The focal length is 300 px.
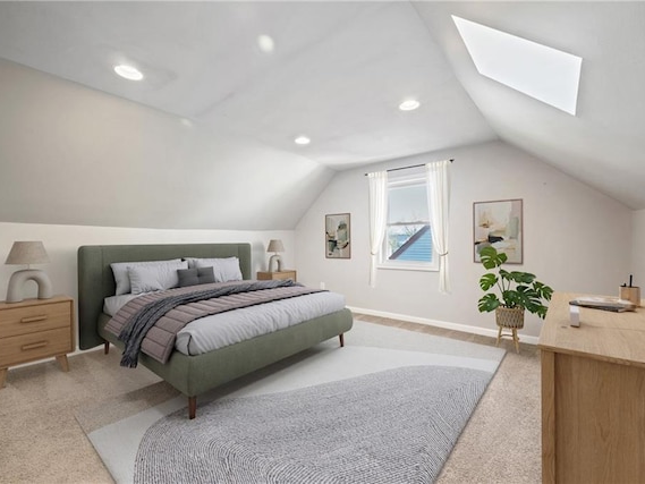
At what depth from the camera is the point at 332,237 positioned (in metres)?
5.44

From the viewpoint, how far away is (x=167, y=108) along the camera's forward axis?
9.14ft

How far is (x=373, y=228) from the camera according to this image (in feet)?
16.0

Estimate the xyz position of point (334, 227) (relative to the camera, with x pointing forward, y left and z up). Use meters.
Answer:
(5.39, -0.22, 0.26)

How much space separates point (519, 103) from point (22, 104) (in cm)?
368

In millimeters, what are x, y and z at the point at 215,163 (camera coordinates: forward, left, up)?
(3737, 1320, 970)

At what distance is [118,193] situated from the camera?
3.37 metres

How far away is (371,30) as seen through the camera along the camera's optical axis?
1793mm

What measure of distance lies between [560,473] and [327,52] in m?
2.51

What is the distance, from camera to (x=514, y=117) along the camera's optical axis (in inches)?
99.1

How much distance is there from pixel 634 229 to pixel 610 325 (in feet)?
7.73

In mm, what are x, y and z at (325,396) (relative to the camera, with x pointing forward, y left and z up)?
(2413, -26, -1226)

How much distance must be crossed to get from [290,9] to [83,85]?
74.1 inches

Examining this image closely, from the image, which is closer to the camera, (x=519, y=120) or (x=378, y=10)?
(x=378, y=10)

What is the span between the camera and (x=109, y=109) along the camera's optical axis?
2622 millimetres

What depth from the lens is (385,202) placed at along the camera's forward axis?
4760mm

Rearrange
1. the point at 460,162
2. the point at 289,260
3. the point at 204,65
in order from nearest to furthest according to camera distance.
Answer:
the point at 204,65, the point at 460,162, the point at 289,260

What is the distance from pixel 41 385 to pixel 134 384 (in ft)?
2.62

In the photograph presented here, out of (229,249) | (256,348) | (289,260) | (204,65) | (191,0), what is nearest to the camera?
(191,0)

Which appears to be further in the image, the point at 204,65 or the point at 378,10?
the point at 204,65

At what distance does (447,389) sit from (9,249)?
4304mm

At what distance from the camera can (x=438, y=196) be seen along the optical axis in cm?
425
